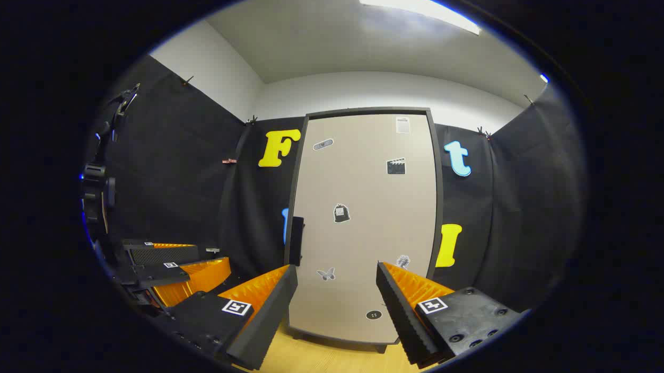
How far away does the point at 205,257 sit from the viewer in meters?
0.733

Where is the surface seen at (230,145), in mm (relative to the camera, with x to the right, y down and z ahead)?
(-787, -361, 1117)

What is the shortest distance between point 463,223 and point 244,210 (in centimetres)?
133.2

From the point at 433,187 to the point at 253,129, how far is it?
53.70 inches

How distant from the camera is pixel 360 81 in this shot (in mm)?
1684

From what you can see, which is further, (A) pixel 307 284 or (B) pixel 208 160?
(B) pixel 208 160

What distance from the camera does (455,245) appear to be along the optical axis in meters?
0.694

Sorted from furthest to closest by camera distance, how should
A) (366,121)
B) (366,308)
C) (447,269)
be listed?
(447,269) > (366,121) > (366,308)

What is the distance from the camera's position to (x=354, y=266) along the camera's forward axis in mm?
357

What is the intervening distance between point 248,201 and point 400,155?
0.964 metres

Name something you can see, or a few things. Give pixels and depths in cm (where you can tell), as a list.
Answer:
- table [316, 361]
- cabinet door [364, 218]: 38.4 cm

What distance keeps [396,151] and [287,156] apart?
0.828 m

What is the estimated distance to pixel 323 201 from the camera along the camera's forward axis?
429 millimetres

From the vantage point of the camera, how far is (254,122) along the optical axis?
1264mm

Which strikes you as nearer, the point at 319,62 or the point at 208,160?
the point at 208,160

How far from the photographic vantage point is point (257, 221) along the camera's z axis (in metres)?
0.975

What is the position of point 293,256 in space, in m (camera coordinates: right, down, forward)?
(-0.097, 0.197, 0.384)

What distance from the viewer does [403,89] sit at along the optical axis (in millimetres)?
1595
